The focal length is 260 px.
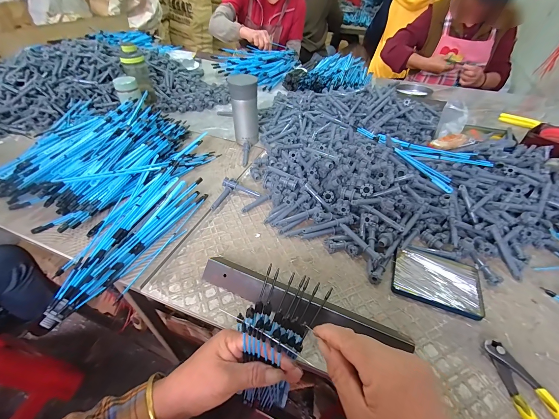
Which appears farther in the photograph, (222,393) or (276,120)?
(276,120)

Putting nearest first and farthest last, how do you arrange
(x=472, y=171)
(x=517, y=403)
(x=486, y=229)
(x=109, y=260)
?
(x=517, y=403) → (x=109, y=260) → (x=486, y=229) → (x=472, y=171)

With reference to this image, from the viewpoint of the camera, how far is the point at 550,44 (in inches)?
51.71

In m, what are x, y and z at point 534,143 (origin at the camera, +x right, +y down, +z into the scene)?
(0.629, -0.164, 0.641)

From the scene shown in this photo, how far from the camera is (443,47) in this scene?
3.857ft

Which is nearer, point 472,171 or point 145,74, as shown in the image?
point 472,171

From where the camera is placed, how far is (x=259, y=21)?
4.451ft

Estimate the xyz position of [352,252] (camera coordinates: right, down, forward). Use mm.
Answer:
(127, 75, 453)

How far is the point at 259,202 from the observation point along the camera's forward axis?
0.559m

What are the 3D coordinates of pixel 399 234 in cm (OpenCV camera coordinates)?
(21.7, 4.5, 46.8)

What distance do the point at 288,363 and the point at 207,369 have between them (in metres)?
0.080

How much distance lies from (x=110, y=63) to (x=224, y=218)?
2.547 feet

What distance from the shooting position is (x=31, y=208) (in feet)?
1.730

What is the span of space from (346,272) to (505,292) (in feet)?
0.819

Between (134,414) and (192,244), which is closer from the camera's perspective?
(134,414)

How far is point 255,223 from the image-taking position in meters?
0.517

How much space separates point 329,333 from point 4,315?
4.513 ft

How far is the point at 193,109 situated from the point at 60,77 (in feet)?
1.386

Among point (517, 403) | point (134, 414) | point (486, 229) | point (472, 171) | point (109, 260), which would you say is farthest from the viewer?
point (472, 171)

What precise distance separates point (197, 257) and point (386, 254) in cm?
32.7

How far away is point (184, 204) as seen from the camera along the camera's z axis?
0.529 meters

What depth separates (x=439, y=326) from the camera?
0.373 m

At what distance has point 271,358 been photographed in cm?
26.5
